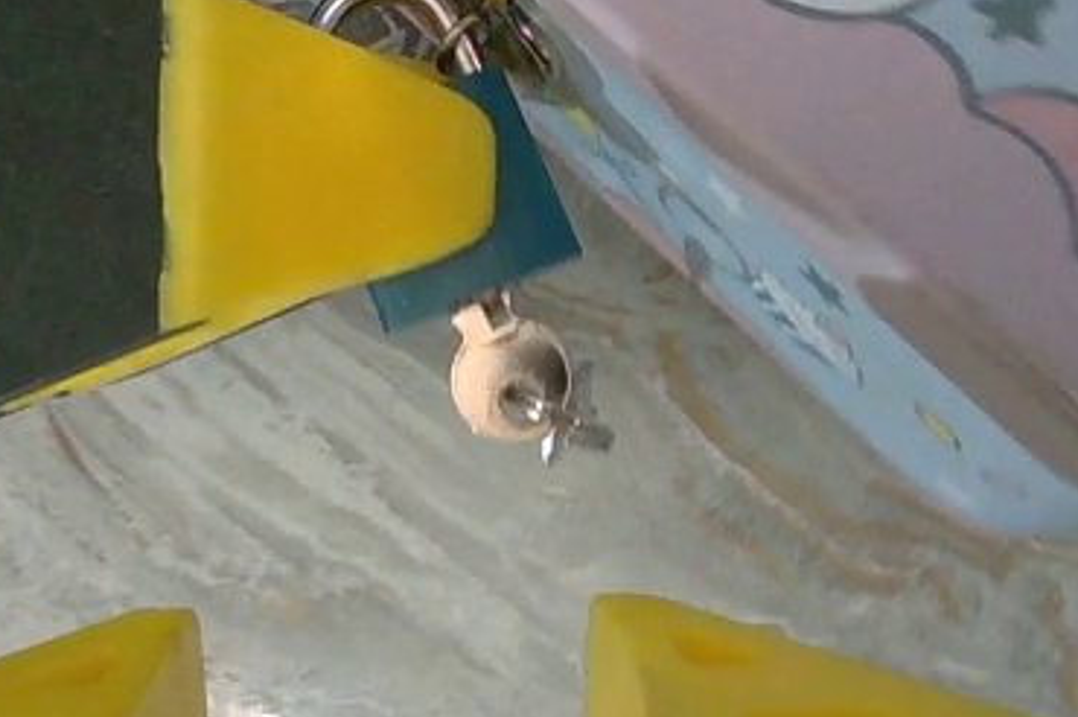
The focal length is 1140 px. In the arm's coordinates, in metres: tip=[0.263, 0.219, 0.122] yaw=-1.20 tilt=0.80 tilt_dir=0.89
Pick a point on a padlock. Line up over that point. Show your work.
Padlock: pixel (514, 222)
Going straight down, the gripper lands at: (689, 570)
Offset right in the picture ~ 0.001 m
Offset up in the picture ~ 0.043 m
Picture right, in the arm's axes = (cos(yaw), sin(yaw)) = (cos(-1.20), sin(-1.20)) = (0.362, -0.932)
Picture up, in the arm's axes = (-sin(yaw), cos(yaw)) = (0.932, 0.362)
Move = offset right * picture right + offset up * picture up = 0.001 * (0.362, -0.932) + 0.043 * (0.932, 0.362) = (0.040, 0.015) m
Goal = tip + move = (0.263, 0.219) + (0.040, 0.015) = (0.303, 0.234) m
Length of the move = sqrt(0.040**2 + 0.015**2) = 0.043 m
Lined up to begin with (within 0.02 m)? 0.043 >= 0.02, so no
